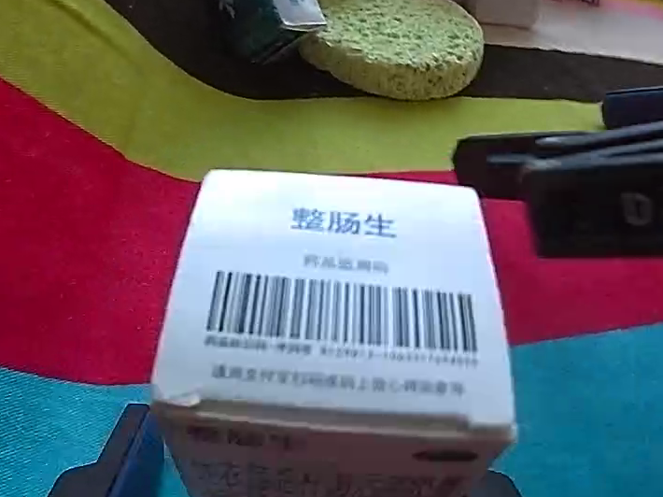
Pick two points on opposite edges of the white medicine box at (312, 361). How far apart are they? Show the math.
Physical size ≈ 4.1 cm
Endpoints: (156, 352), (510, 373)
Size in the image = sqrt((510 - 156)^2 + (373 - 352)^2) = 355 px
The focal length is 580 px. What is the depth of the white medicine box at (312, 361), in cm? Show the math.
Distance from the camera = focal length * physical size / size in the image = 580 * 4.1 / 355 = 6.7 cm
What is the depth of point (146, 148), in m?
0.17
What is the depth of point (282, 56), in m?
0.20
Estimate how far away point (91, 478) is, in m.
0.09
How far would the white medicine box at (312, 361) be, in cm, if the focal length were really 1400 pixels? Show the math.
Distance from the camera = focal length * physical size / size in the image = 1400 * 4.1 / 355 = 16.2 cm
